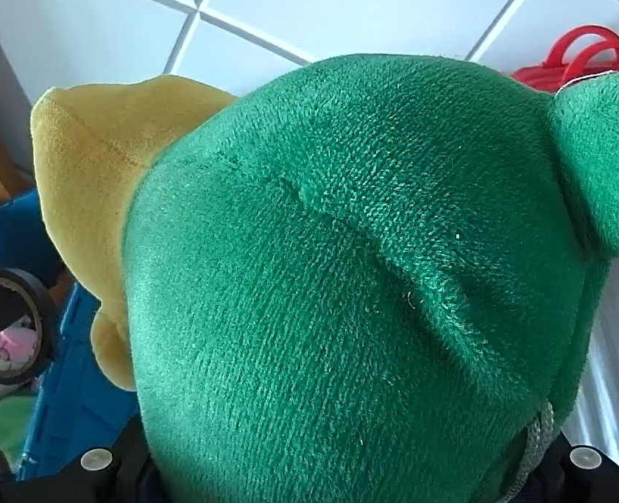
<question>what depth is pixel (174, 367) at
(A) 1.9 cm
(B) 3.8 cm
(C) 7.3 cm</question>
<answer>C</answer>
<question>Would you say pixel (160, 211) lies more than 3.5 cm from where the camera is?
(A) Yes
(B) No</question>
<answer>A</answer>
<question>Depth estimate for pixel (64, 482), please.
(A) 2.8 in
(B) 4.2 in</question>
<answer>A</answer>
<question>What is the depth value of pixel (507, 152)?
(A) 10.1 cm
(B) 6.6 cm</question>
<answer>B</answer>
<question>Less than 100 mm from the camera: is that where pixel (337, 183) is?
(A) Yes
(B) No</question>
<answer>A</answer>
